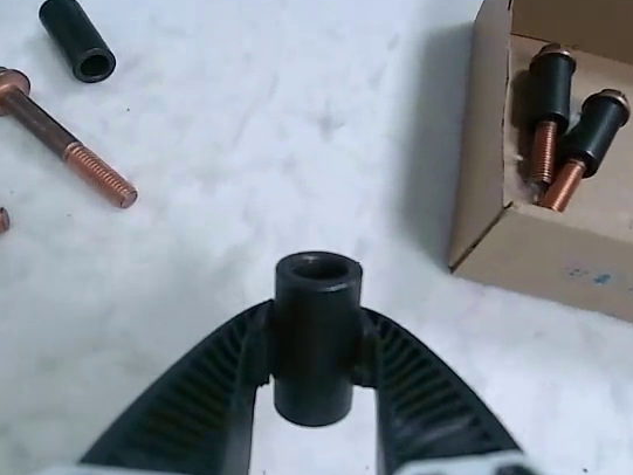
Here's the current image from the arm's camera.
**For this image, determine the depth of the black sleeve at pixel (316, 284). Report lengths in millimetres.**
111 mm

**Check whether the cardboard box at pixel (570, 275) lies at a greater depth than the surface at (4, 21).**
no

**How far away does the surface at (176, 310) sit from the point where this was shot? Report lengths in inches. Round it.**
7 in

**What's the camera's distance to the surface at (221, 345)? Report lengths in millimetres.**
113 mm

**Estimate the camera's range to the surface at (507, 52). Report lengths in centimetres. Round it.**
19 cm

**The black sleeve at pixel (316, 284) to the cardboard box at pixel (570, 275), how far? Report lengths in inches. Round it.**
4 in

